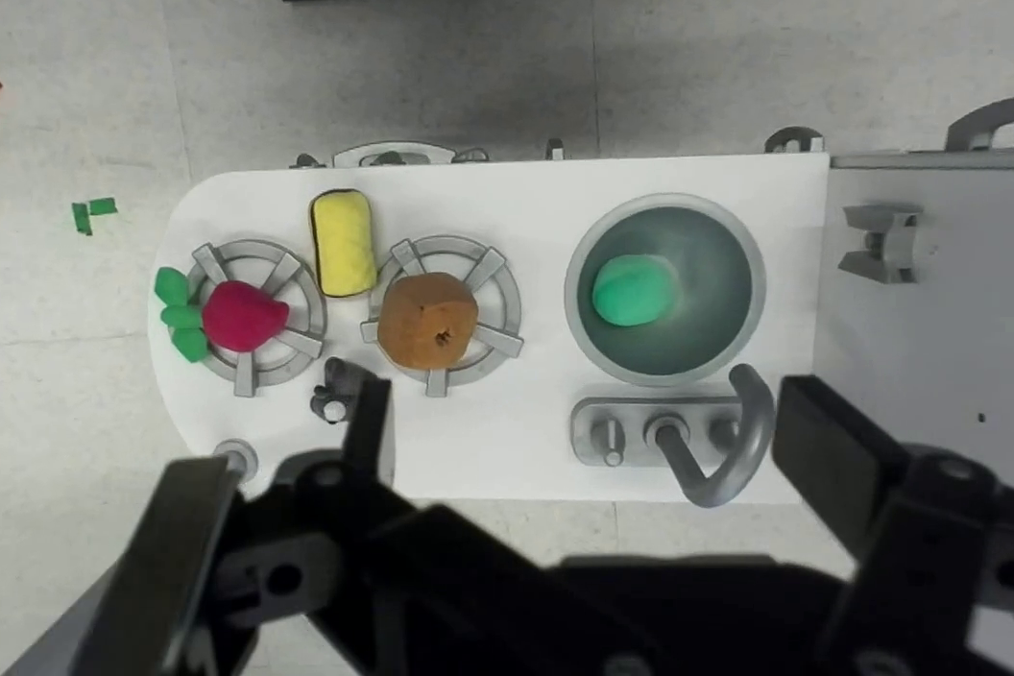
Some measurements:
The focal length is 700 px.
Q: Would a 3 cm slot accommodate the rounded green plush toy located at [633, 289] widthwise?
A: No
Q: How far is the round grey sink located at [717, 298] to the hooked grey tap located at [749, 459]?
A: 24 cm
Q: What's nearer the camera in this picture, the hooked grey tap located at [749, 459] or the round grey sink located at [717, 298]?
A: The hooked grey tap
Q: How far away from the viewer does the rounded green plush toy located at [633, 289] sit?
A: 59 cm
